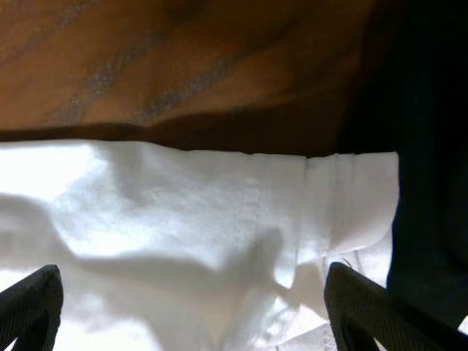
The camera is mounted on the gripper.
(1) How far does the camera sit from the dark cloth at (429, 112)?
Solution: 5in
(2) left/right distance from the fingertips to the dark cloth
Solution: Right: 3in
